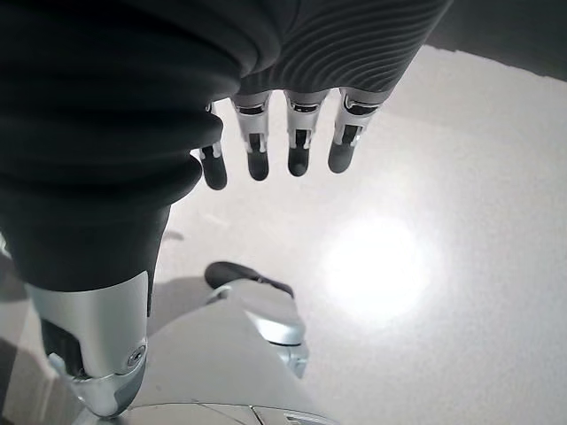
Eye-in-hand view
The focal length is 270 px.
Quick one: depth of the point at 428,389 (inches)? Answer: 21.8 inches
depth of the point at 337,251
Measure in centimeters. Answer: 58.1 centimeters
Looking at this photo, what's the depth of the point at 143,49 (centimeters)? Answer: 3.7 centimeters
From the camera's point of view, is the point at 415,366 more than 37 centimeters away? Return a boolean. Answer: True
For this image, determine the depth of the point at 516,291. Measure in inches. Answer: 23.0 inches
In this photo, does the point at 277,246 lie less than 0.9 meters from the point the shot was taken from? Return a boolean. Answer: True
